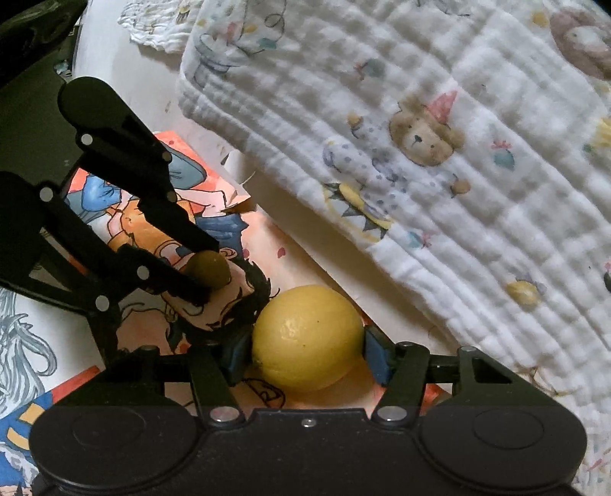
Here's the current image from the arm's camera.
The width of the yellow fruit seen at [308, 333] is 5.2 centimetres.
